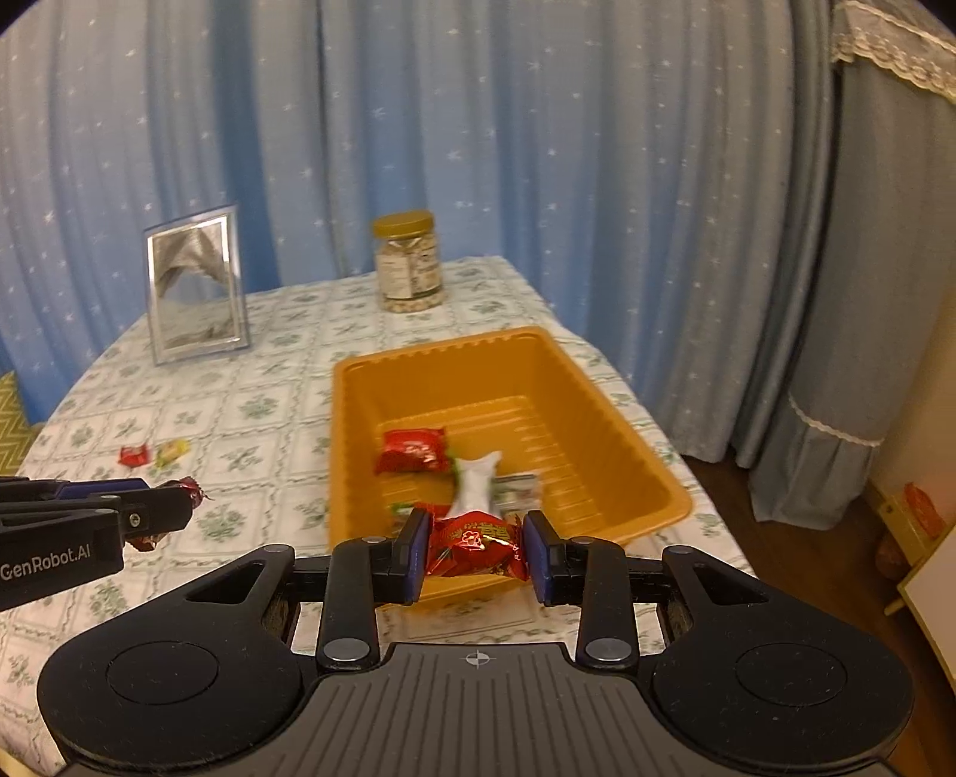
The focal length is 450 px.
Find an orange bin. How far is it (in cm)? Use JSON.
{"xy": [509, 392], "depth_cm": 46.0}
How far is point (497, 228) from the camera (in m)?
0.853
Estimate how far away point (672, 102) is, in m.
0.751
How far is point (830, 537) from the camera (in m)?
1.086
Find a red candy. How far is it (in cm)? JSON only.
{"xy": [406, 449], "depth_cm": 36.3}
